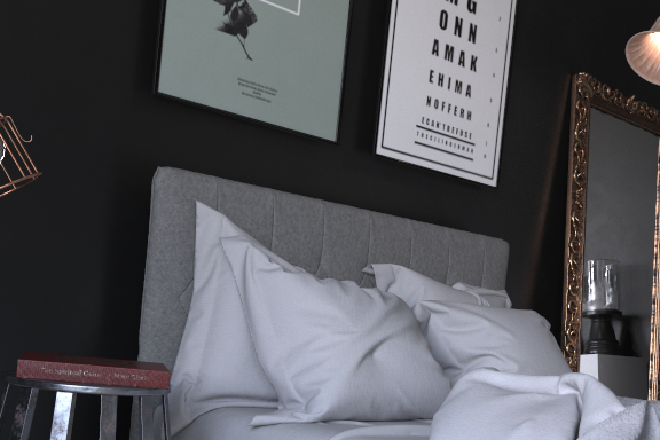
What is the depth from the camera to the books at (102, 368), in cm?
258.0
